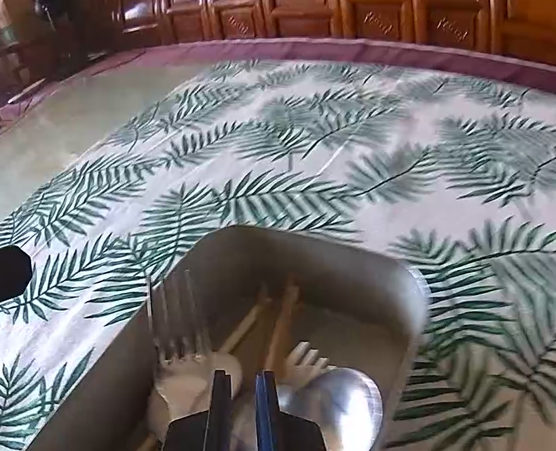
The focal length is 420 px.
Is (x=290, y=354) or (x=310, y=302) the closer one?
(x=290, y=354)

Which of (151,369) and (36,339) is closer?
(151,369)

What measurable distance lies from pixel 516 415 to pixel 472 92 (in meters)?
0.421

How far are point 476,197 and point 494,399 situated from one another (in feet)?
0.568

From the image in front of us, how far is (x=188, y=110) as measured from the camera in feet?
1.724

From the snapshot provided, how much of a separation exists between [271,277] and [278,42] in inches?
44.01

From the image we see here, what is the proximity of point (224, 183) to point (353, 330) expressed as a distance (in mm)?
194

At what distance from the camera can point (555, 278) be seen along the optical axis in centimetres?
23.1

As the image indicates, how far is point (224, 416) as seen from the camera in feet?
0.310

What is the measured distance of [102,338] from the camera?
0.241 metres

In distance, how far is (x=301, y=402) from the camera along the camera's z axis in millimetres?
161

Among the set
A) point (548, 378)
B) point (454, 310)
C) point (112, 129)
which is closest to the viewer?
point (548, 378)

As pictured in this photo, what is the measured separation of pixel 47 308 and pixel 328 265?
8.12 inches

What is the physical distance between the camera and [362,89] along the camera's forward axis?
50.2 centimetres

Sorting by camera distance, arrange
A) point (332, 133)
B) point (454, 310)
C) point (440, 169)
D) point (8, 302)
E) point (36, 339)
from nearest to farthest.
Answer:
point (454, 310), point (36, 339), point (8, 302), point (440, 169), point (332, 133)

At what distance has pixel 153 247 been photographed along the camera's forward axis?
308mm

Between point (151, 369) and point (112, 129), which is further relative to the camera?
point (112, 129)

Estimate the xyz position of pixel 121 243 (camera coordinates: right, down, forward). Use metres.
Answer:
(-0.124, 0.013, 0.317)

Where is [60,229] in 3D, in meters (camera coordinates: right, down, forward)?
(-0.201, -0.001, 0.351)

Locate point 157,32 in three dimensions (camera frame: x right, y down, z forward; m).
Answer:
(-0.453, -0.776, 1.482)

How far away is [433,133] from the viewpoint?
392mm

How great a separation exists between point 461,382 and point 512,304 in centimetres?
6.6

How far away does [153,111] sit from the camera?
1.787ft
